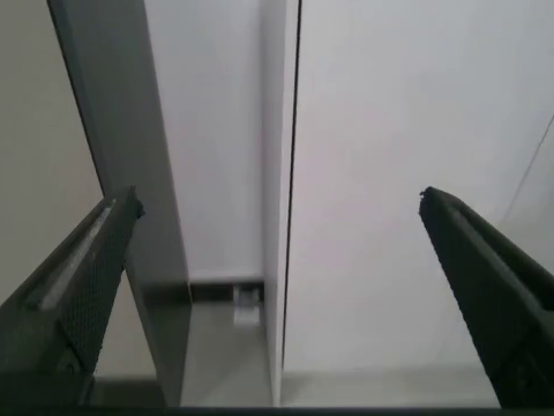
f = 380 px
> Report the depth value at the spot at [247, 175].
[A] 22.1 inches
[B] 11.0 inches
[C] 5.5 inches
A
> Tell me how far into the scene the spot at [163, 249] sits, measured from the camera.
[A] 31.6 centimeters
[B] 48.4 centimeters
B
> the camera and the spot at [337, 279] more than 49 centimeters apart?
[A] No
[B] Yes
A
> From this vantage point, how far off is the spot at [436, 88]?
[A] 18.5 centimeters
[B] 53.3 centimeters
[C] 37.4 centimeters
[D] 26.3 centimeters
D
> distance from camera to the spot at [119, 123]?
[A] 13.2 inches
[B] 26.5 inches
A
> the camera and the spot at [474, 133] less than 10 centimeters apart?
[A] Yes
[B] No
B
